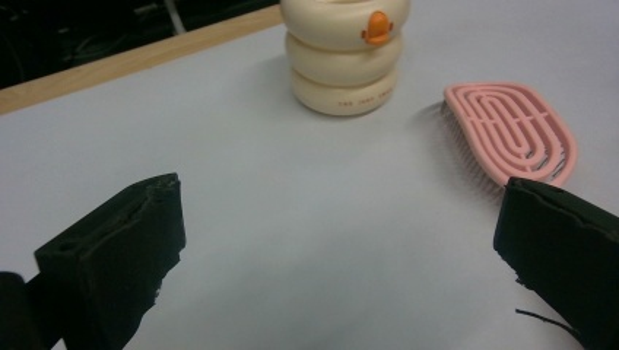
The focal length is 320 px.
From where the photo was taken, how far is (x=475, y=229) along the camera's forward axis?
21.6cm

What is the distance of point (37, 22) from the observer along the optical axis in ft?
4.626

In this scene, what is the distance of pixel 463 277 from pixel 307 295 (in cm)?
9.8

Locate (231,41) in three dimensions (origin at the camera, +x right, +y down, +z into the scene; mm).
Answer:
(-94, -165, 388)

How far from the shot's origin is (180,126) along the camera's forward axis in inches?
11.63

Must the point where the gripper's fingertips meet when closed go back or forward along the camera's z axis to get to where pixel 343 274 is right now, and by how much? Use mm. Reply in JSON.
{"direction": "forward", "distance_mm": 89}

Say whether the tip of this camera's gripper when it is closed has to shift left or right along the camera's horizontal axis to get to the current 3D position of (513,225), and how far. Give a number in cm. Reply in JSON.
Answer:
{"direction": "right", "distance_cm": 4.1}

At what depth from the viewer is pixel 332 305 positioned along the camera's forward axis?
0.190 metres

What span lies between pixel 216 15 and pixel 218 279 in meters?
1.899

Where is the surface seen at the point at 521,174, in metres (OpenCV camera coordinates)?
(0.142, 0.000, 0.208)

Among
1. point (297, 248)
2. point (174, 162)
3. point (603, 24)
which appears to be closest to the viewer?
point (297, 248)

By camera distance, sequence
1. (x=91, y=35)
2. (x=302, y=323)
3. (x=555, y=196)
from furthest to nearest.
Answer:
(x=91, y=35), (x=302, y=323), (x=555, y=196)

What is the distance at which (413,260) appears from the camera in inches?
8.06

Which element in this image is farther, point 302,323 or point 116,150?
point 116,150

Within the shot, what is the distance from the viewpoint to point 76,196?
0.820ft

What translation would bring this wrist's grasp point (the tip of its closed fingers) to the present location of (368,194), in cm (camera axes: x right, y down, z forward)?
(3.5, 0.8, 12.5)

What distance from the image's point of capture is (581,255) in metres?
0.064

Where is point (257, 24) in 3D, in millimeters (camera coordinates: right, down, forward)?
(-71, -213, 445)

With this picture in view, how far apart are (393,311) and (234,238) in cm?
11.3

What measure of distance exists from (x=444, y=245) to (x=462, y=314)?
43 millimetres

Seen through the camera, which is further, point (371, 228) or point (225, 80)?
point (225, 80)

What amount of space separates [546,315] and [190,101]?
0.330 metres

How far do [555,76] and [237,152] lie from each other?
0.322 m

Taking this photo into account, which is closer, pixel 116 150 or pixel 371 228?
pixel 371 228

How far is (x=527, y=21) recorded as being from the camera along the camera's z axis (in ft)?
1.254

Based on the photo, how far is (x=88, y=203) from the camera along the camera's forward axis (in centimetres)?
24.5

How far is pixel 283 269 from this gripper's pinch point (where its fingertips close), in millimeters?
111
